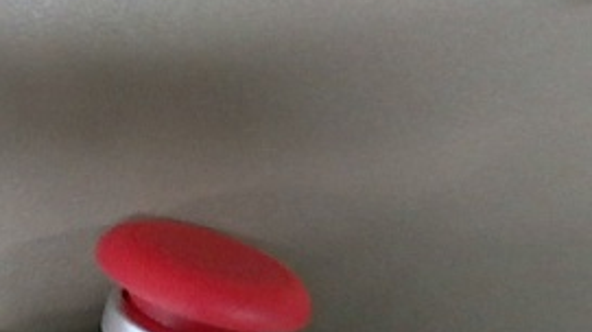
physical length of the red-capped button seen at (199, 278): 4 cm
